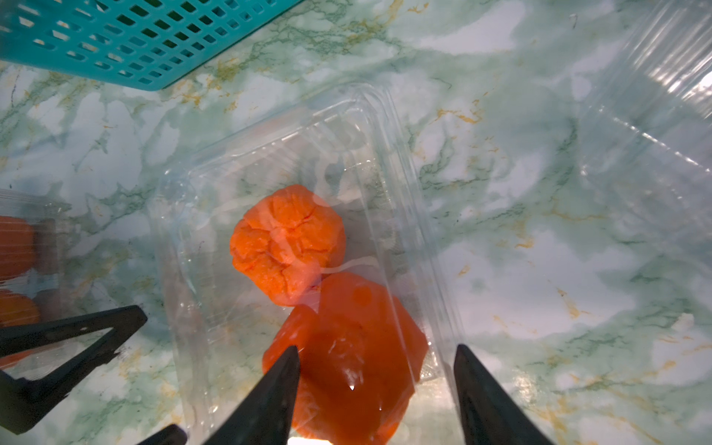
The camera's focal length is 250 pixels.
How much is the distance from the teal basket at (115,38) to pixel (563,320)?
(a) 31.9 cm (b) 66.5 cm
(a)
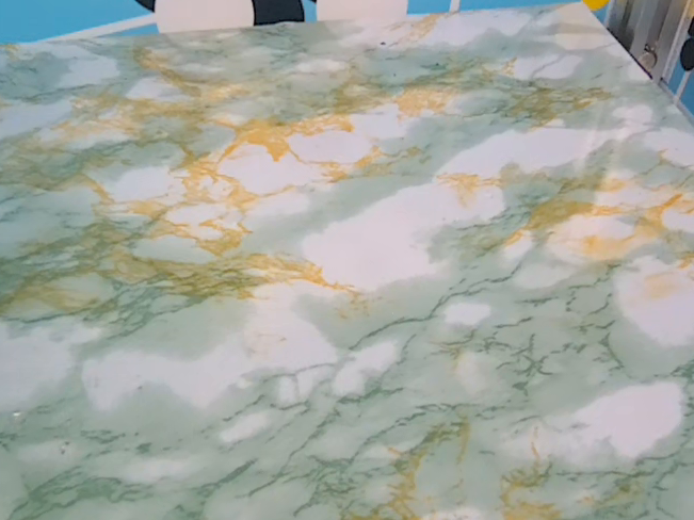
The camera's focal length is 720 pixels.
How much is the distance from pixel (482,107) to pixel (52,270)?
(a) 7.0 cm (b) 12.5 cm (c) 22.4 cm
(c)
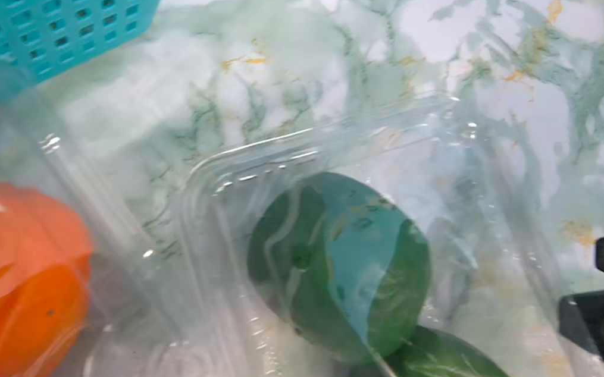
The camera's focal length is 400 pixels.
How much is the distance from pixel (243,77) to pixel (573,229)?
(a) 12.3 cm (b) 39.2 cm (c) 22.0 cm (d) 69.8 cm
(c)
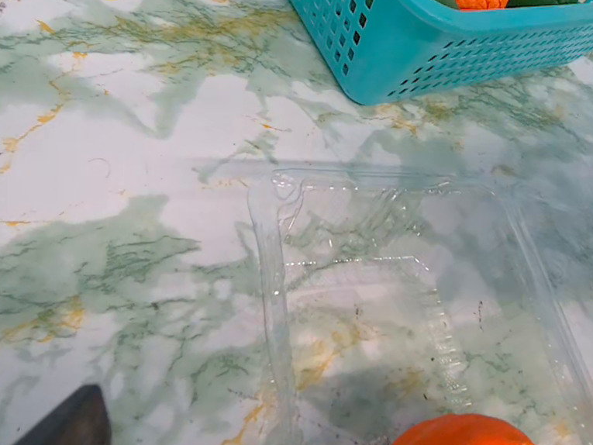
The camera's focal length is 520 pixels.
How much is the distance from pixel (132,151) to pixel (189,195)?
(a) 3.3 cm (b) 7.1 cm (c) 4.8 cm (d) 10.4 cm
(a)
